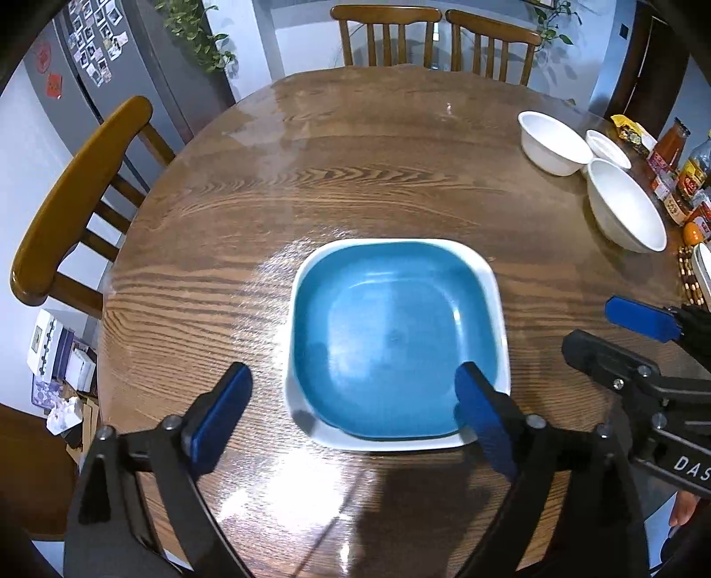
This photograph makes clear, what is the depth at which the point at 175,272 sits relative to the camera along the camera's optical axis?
241 millimetres

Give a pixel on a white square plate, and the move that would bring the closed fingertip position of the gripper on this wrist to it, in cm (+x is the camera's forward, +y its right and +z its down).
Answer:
[492, 291], offset (4.8, 9.7, -3.5)

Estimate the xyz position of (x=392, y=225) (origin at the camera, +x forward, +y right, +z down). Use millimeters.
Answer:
(244, 32, -61)

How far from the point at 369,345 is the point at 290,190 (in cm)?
18.9

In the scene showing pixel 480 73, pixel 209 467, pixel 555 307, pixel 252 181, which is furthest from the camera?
pixel 480 73

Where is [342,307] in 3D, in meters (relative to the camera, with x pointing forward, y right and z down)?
(0.195, -0.010, 0.012)

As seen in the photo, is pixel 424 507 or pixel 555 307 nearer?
pixel 424 507

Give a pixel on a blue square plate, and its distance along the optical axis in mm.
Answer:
(391,337), 184 mm

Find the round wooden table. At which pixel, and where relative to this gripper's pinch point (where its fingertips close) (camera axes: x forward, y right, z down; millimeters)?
[355,177], offset (146, -1, -157)

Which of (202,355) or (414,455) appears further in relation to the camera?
(202,355)

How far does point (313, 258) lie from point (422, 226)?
0.357ft

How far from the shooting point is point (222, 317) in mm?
214

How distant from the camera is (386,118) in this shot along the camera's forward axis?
333 millimetres

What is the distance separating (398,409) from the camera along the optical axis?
0.161 metres

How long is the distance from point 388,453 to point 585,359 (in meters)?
0.136

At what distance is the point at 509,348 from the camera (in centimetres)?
18.6

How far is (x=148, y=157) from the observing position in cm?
86.8

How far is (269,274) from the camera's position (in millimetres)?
229

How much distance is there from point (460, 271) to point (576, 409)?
0.523ft

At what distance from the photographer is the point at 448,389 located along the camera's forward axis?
16.5 cm
